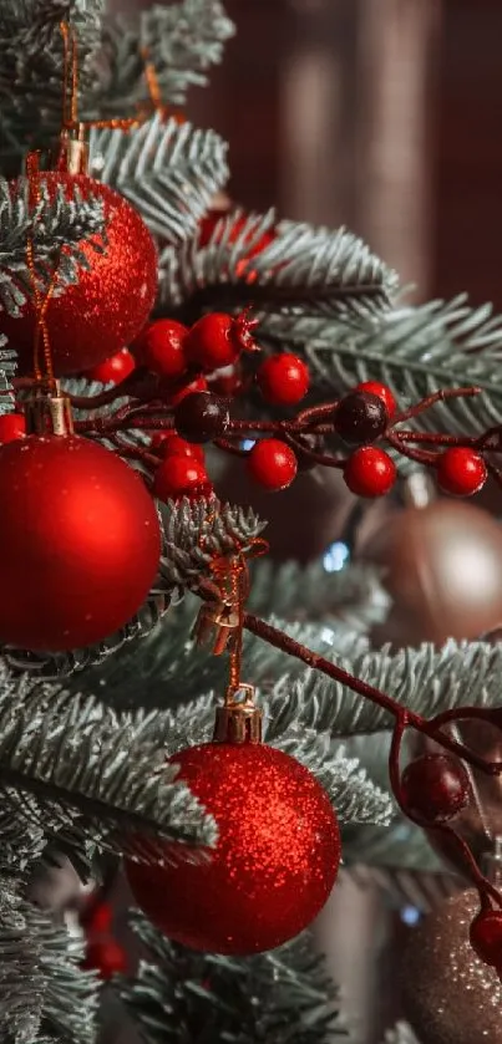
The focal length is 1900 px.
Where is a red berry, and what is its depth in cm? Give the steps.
Position in the image: (435, 787)
Opposite edges: (435, 754), (435, 821)
Apparent span = 821 − 754 = 67 px
Real span ≈ 1.8 cm
Distance = focal length × real span / apparent span = 1900 × 1.8 / 67 = 51.0 cm
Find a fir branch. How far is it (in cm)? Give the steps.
Position in the image: (274, 273)
Opposite edges: (162, 270), (394, 275)
Apparent span = √((394 − 162)² + (275 − 270)²) = 232 px
Real span ≈ 8.4 cm
Distance = focal length × real span / apparent span = 1900 × 8.4 / 232 = 68.8 cm
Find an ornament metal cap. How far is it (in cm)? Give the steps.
Position in the image: (238, 717)
Opposite edges: (233, 742), (244, 685)
Apparent span = √((244 − 233)² + (742 − 685)²) = 58 px
Real span ≈ 1.7 cm
Distance = focal length × real span / apparent span = 1900 × 1.7 / 58 = 55.7 cm
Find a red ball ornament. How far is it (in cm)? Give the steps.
Position in the image: (247, 852)
Opposite edges: (204, 950), (287, 755)
Apparent span = √((287 − 204)² + (950 − 755)²) = 212 px
Real span ≈ 5.7 cm
Distance = focal length × real span / apparent span = 1900 × 5.7 / 212 = 51.1 cm
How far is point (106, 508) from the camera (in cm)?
47.6
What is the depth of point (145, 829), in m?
0.484
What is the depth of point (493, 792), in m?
0.620
